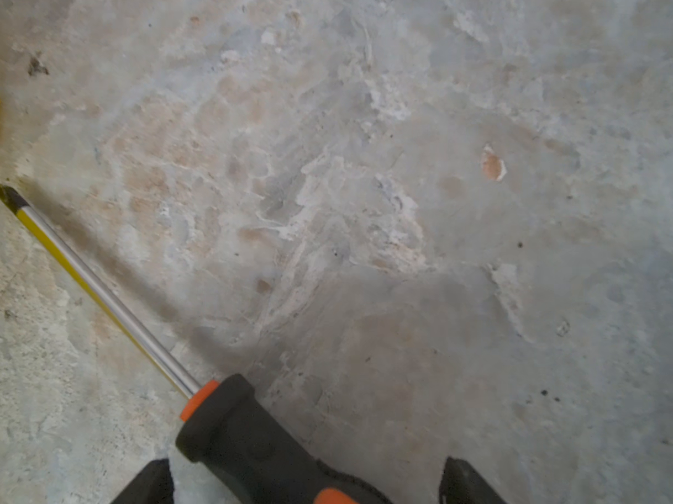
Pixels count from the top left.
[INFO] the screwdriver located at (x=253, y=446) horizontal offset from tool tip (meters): left: 0.016
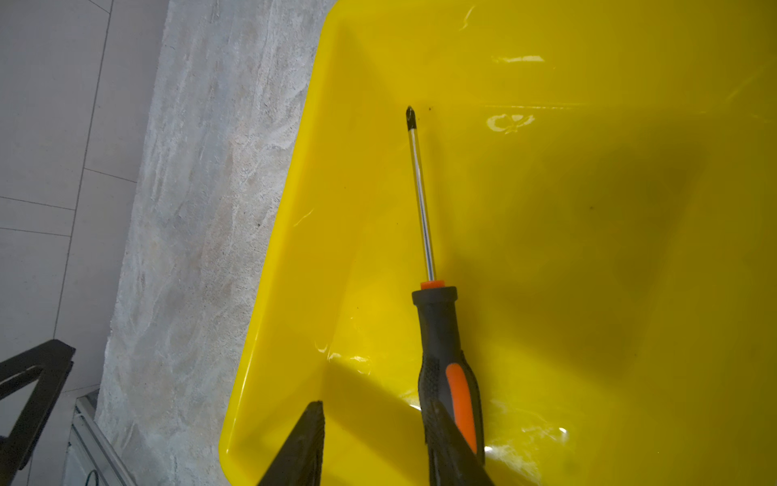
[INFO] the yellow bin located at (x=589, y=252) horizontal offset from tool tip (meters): right: 0.096
